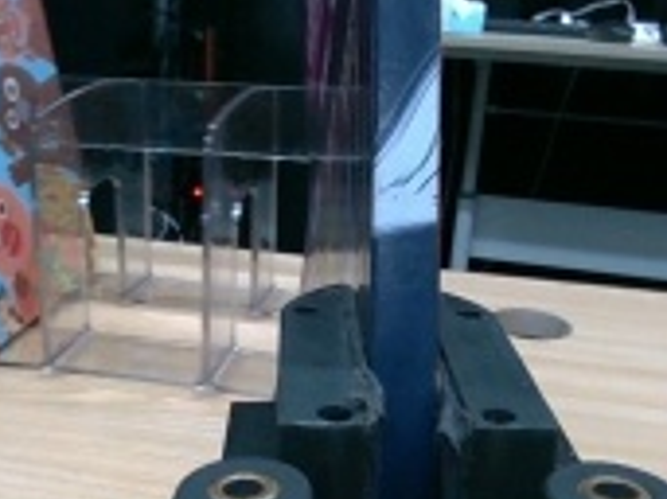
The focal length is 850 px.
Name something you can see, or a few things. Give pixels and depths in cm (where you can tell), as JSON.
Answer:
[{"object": "clear acrylic rack", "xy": [169, 216]}, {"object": "dark book", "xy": [403, 99], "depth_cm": 7.7}]

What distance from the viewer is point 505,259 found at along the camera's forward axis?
1.97 metres

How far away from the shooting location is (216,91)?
0.48m

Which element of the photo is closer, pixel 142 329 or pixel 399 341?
pixel 399 341

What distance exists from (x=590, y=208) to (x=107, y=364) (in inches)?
65.49

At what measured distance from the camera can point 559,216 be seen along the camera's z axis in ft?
6.35

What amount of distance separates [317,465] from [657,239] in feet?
6.47

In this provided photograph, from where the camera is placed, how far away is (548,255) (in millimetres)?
1959

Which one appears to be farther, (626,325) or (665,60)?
(665,60)

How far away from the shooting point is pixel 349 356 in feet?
0.29

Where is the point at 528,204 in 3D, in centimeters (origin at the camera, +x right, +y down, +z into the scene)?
(43.7, -9.7, 194.2)

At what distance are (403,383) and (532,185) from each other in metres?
1.99

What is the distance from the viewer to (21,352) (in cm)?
41.9

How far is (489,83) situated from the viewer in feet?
6.42

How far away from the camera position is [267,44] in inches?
81.46

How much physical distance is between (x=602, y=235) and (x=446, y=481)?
194.6 cm

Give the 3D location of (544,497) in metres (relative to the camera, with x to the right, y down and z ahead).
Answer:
(0.018, 0.021, 0.071)

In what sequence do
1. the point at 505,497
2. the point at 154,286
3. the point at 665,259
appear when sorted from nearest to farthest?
the point at 505,497, the point at 154,286, the point at 665,259
